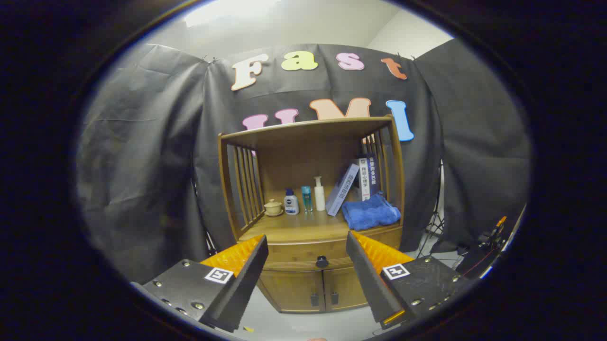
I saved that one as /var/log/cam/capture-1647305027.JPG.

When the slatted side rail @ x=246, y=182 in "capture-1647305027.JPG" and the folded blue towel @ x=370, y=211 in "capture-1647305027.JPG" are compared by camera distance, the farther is the slatted side rail.
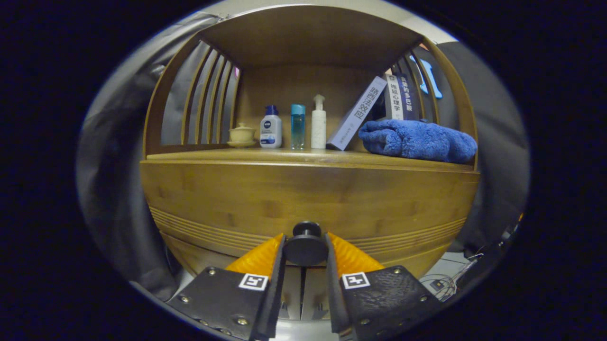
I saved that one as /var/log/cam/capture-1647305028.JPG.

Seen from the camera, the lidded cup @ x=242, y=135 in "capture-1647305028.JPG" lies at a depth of 0.391 metres.
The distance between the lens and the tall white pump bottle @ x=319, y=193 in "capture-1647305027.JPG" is 0.723 metres.
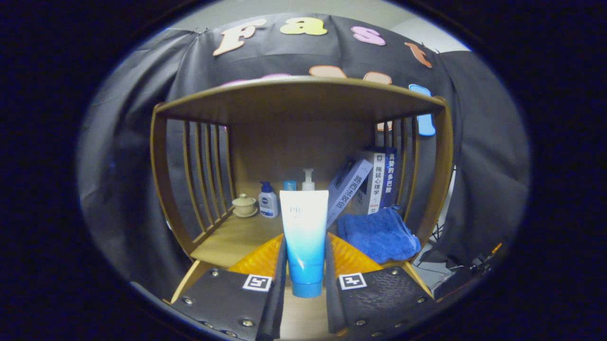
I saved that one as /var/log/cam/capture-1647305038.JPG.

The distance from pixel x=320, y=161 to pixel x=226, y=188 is 0.361 metres.
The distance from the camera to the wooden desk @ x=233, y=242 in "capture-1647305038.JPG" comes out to 0.350 metres.
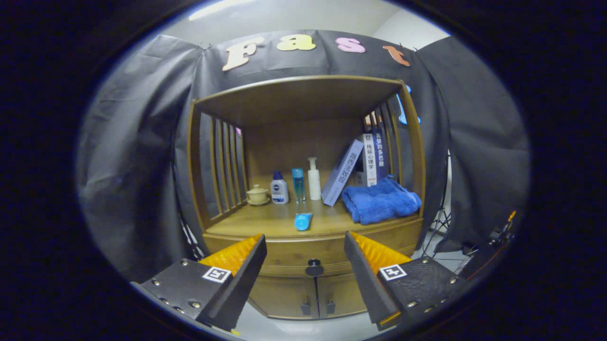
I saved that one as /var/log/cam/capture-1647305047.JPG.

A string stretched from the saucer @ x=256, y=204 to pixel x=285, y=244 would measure 0.297 metres.
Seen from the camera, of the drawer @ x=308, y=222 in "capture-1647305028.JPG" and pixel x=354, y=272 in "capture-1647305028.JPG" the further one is the drawer @ x=308, y=222 in "capture-1647305028.JPG".
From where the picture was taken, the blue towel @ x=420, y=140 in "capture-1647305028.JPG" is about 0.144 metres away.
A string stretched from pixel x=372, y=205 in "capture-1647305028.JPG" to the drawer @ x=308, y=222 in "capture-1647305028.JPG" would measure 0.073 metres.
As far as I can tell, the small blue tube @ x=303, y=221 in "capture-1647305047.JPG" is 0.318 metres from the camera.
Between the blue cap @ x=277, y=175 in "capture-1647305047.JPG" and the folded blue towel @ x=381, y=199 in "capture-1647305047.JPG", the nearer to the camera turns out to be the folded blue towel.
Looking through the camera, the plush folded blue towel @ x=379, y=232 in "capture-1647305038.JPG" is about 0.309 metres away.
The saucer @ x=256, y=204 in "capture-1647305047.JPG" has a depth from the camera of 0.550 metres.
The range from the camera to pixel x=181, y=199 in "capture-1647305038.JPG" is 0.512 metres.
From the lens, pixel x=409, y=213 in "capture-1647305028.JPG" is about 0.160 metres away.
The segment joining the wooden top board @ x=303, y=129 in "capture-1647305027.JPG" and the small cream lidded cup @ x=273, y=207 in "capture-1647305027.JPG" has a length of 0.424 metres.
